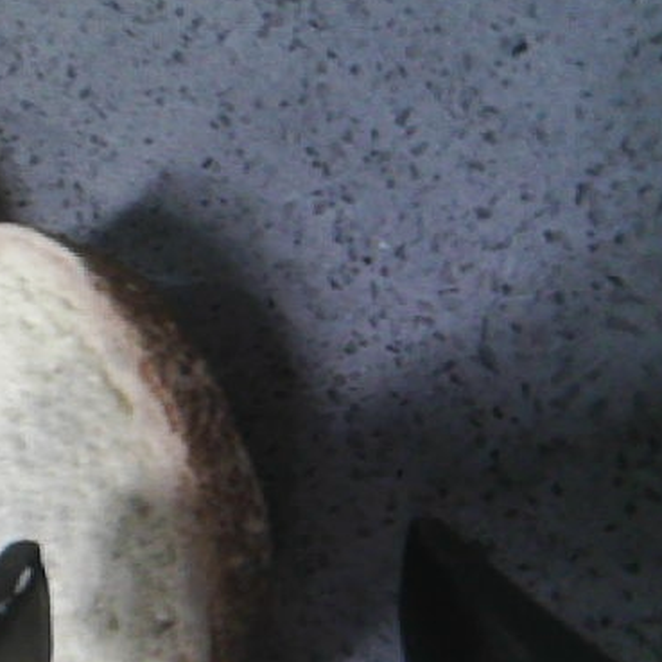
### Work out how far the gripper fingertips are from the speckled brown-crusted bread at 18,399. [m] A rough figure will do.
about 0.05 meters

